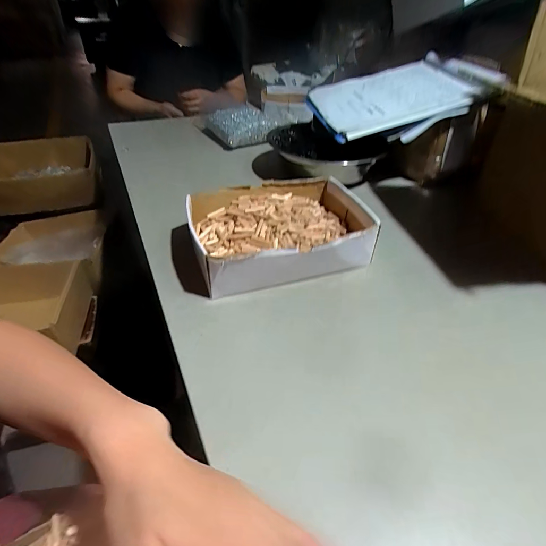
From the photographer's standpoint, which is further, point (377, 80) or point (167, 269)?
point (377, 80)

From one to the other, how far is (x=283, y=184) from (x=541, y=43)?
0.42 m

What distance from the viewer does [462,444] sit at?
0.38 m

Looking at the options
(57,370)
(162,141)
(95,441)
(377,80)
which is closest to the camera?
(95,441)

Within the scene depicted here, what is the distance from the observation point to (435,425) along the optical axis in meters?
0.39

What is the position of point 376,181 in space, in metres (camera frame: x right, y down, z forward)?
(0.214, -0.190, 0.709)

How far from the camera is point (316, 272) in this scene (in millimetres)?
462

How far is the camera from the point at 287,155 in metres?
0.66

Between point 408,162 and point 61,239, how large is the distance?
995 millimetres

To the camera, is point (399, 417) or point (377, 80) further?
point (377, 80)

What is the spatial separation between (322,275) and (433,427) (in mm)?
223

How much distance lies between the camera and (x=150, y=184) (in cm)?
106.0

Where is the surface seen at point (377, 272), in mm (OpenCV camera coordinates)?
(146, -1, 475)

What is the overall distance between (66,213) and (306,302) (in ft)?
3.33

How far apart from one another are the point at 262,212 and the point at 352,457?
0.35 meters

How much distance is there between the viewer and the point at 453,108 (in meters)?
0.59

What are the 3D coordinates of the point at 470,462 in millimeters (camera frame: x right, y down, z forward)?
(215, 206, 373)

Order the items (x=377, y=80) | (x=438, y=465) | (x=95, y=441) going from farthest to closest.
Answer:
(x=377, y=80) > (x=438, y=465) > (x=95, y=441)

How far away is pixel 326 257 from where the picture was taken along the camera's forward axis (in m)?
0.44

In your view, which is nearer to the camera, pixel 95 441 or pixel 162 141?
pixel 95 441

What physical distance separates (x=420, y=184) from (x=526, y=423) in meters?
0.49

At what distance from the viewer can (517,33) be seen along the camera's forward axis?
28.28 inches

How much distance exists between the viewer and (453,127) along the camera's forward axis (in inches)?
24.78
